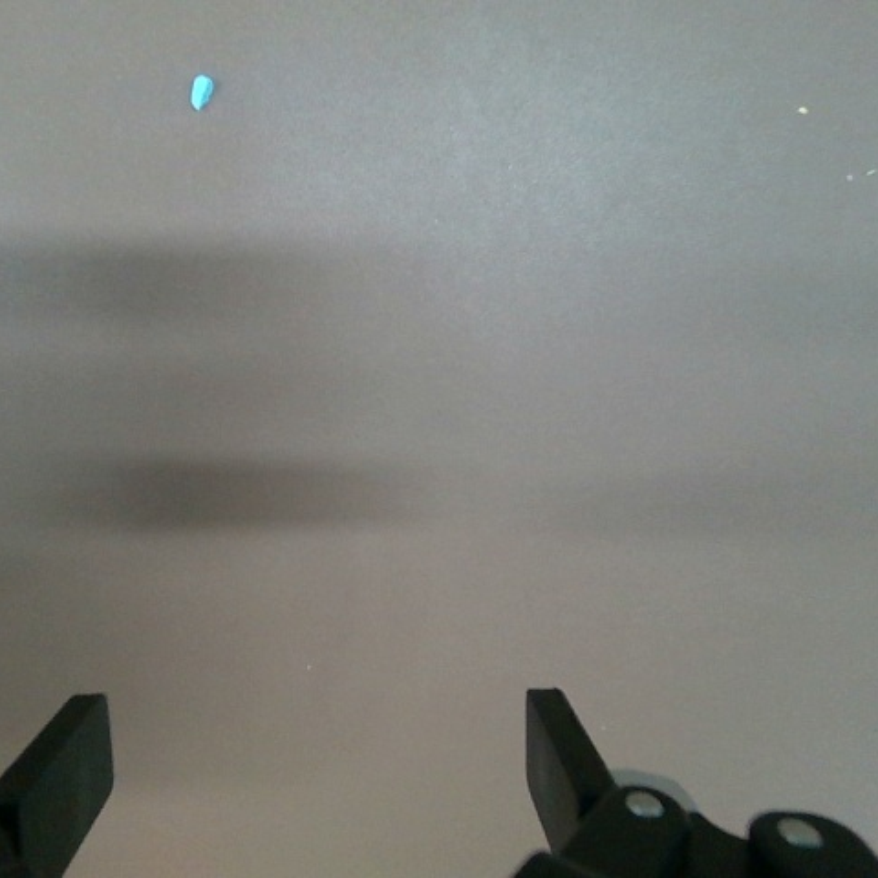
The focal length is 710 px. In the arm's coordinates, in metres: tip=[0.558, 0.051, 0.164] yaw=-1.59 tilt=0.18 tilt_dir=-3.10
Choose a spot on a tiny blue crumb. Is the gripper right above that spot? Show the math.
Tiny blue crumb: pixel (202, 90)
Going straight down, the gripper lands at: (334, 464)
Offset right in the image: about -0.048 m
Offset up in the image: about 0.157 m
Image right, in the arm's axes = (cos(yaw), sin(yaw)) = (cos(-1.59), sin(-1.59)) = (-0.019, -1.000)
Image up, in the arm's axes = (-sin(yaw), cos(yaw)) = (1.000, -0.019)
Move = offset right * image right + offset up * image up = -0.048 * (-0.019, -1.000) + 0.157 * (1.000, -0.019) = (0.158, 0.045) m
New position = tip + move = (0.558, 0.051) + (0.158, 0.045) = (0.716, 0.096) m
Distance to move = sqrt(0.158^2 + 0.045^2) = 0.164 m
Lined up (within 0.02 m)? 0.164 >= 0.02, so no
